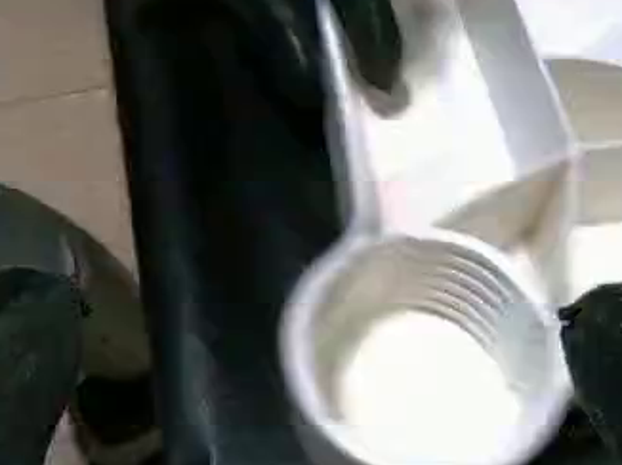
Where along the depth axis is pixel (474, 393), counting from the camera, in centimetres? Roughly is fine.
Seen from the camera, pixel (474, 393) lies at a depth of 15cm.
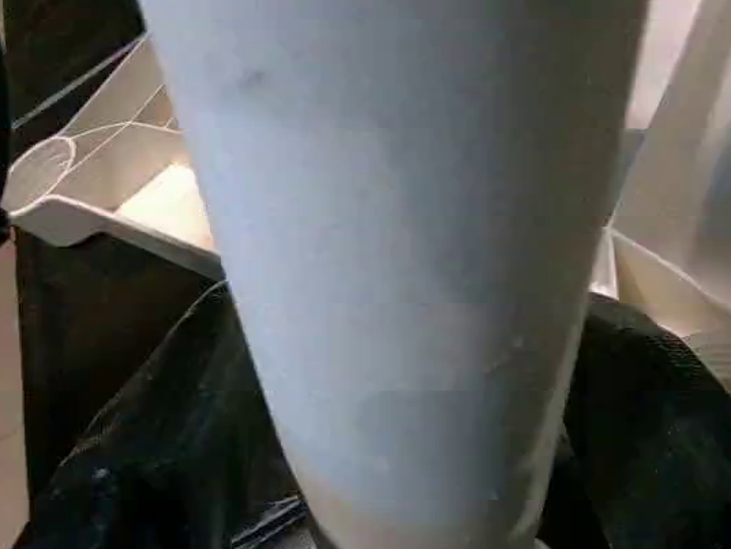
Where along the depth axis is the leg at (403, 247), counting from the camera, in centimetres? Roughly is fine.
Seen from the camera, the leg at (403, 247) lies at a depth of 5cm.
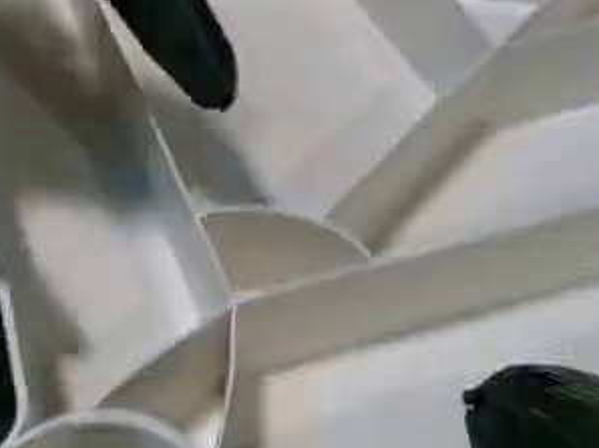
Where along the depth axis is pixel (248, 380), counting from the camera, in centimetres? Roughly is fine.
Seen from the camera, pixel (248, 380) lies at a depth of 19cm.
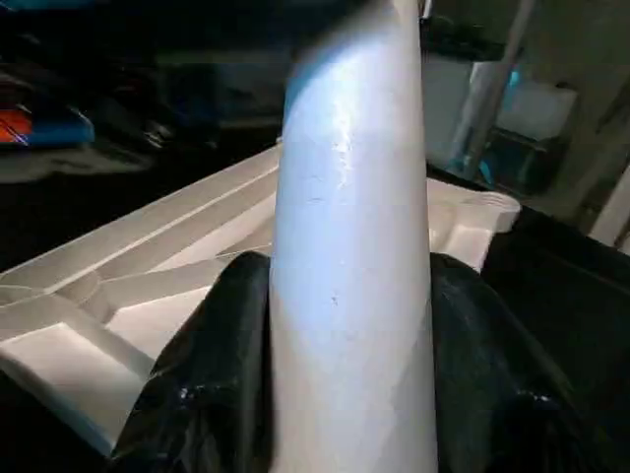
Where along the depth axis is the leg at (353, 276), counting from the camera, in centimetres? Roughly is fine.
Seen from the camera, the leg at (353, 276) lies at a depth of 8cm.
